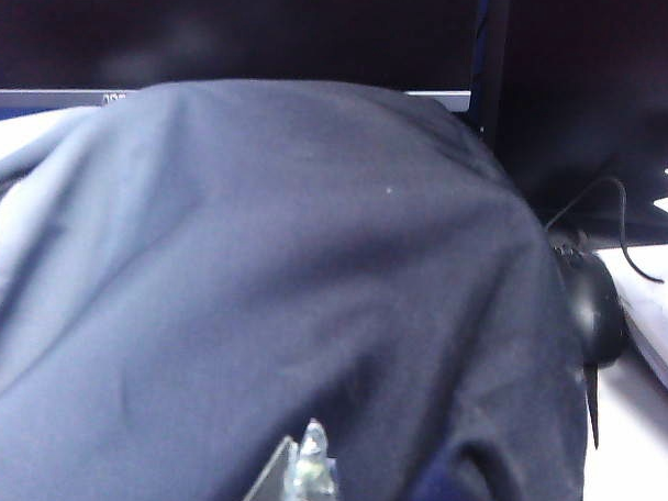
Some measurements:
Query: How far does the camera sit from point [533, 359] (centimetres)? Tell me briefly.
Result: Maybe 12 centimeters.
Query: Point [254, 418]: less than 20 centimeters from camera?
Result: Yes
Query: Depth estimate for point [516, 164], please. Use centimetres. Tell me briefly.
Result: Close to 42 centimeters.
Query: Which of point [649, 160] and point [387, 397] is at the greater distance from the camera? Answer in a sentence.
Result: It would be point [649, 160].
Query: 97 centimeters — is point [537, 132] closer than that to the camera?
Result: Yes
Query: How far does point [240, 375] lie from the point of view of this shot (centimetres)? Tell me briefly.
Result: 13 centimeters from the camera.
